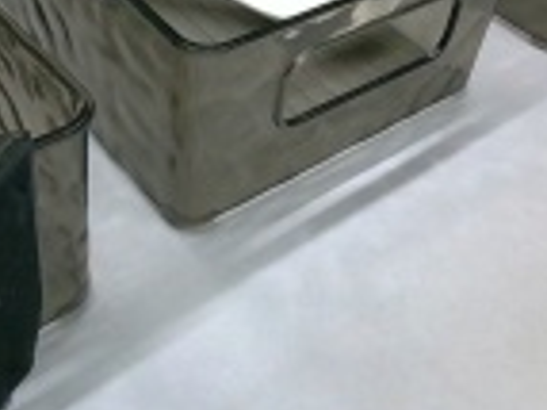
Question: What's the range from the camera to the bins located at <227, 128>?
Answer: 0.252m

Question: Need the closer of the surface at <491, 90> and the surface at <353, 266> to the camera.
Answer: The surface at <353, 266>

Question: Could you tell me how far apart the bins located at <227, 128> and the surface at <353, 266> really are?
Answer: 0.065m

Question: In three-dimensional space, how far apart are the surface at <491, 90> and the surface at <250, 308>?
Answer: 0.157m

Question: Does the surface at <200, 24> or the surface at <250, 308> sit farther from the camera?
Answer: The surface at <200, 24>

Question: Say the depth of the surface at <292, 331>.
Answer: 0.259m

